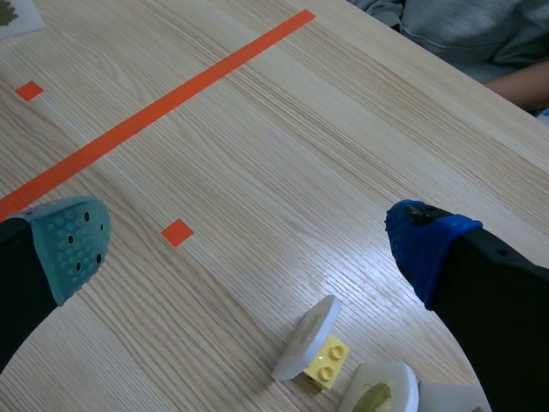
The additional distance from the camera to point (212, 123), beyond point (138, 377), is one hundred eight millimetres.
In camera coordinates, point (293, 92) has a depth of three hundred eighty millimetres.
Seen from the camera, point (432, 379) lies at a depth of two hundred fifty-nine millimetres.
